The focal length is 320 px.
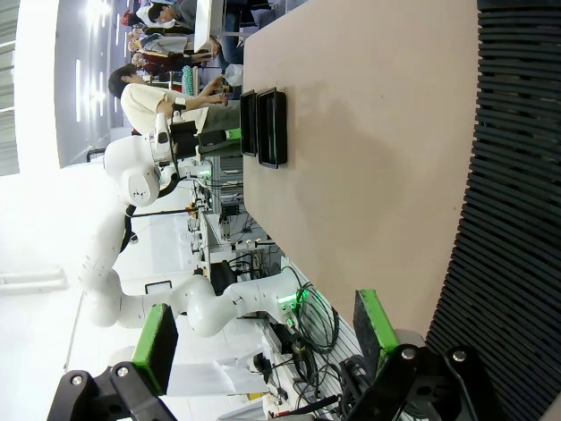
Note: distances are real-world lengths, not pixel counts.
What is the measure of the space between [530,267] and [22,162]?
438.3 cm

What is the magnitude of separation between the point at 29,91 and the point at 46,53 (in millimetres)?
494

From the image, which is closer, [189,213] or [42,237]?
[189,213]

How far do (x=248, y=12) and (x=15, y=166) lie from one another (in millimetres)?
3262

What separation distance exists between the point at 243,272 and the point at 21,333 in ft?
9.39

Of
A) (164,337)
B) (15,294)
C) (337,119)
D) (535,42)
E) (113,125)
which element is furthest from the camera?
(113,125)

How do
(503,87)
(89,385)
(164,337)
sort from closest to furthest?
(89,385), (164,337), (503,87)

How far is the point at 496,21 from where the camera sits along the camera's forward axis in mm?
209

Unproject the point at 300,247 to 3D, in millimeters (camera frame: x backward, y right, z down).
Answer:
(-729, 44, 82)

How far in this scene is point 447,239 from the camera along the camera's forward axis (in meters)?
0.34

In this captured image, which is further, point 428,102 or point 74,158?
point 74,158

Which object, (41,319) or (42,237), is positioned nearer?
(41,319)

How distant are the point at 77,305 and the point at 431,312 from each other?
13.949 feet

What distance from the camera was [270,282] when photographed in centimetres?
110.5

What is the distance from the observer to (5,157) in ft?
9.53

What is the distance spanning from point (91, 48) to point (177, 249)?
4074mm

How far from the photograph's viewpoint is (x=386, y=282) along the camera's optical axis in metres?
0.45

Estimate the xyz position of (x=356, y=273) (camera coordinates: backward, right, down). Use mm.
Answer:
(-523, 126, 105)

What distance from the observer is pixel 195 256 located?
8.643 feet

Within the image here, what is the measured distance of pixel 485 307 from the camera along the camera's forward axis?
10.44 inches

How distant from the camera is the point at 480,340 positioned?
26.8cm

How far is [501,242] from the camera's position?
247 millimetres

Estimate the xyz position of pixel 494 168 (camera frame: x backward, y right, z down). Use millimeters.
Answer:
(-249, 193, -39)
